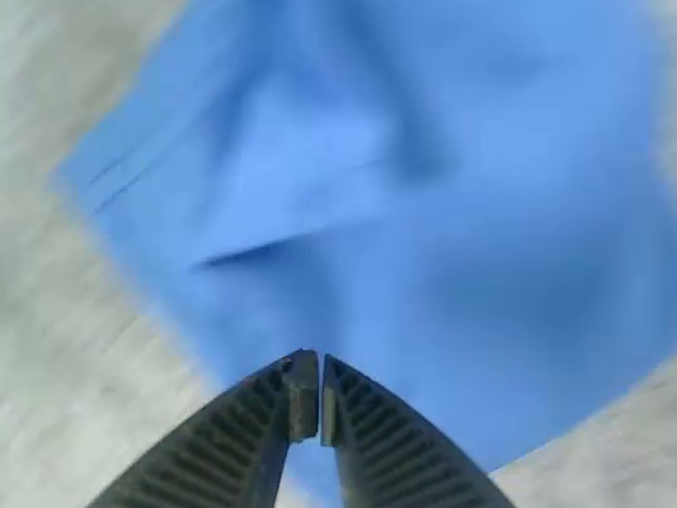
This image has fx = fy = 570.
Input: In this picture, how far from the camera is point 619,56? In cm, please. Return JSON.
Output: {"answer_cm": 16.9}
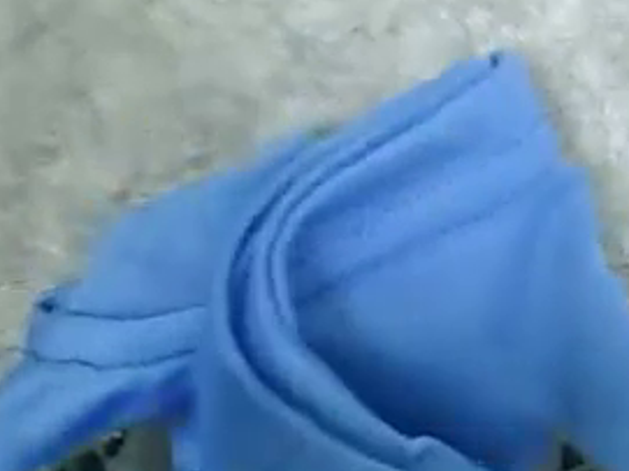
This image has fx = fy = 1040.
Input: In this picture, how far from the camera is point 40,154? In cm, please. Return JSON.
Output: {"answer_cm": 17.5}
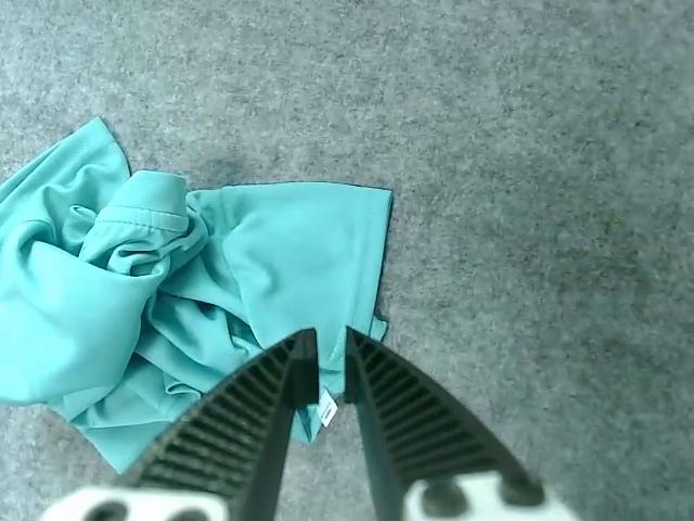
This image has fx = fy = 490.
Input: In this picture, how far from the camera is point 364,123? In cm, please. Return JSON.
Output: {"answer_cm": 28.9}
